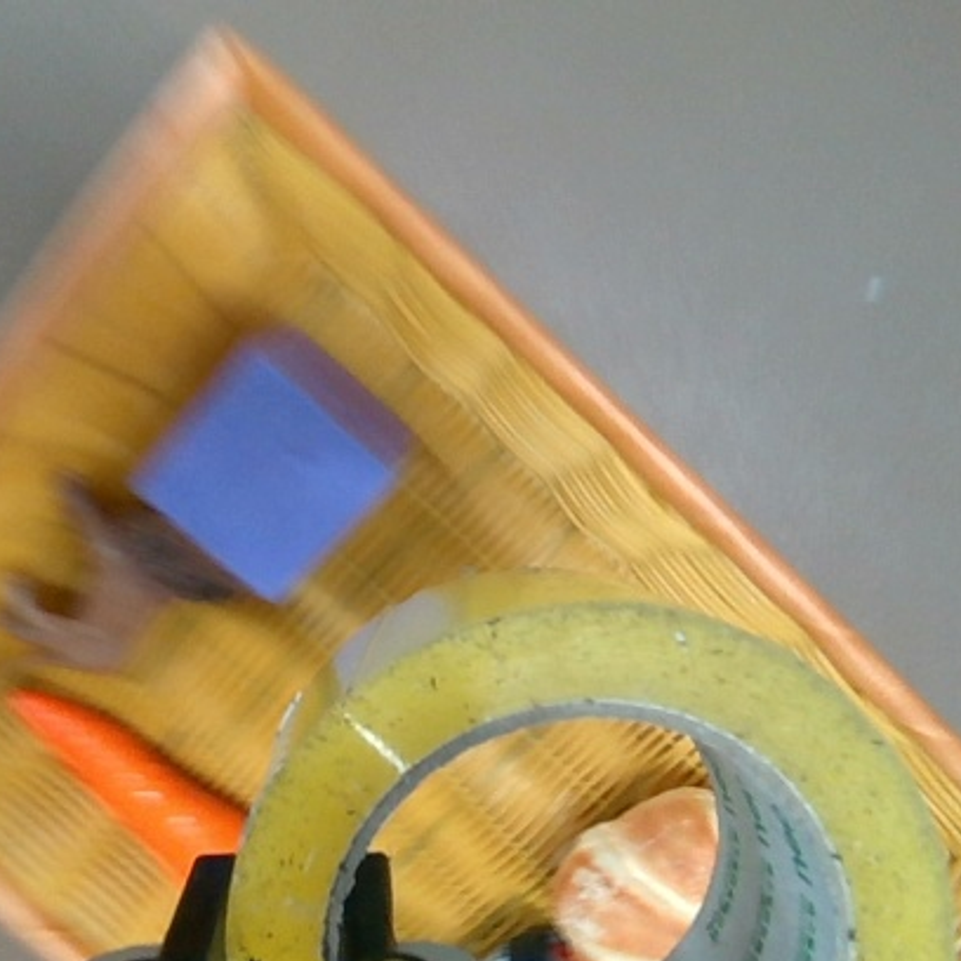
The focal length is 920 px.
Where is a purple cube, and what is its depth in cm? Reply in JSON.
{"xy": [281, 458], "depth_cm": 28.2}
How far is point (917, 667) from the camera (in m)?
0.340
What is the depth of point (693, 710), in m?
0.132
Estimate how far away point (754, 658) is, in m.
0.130
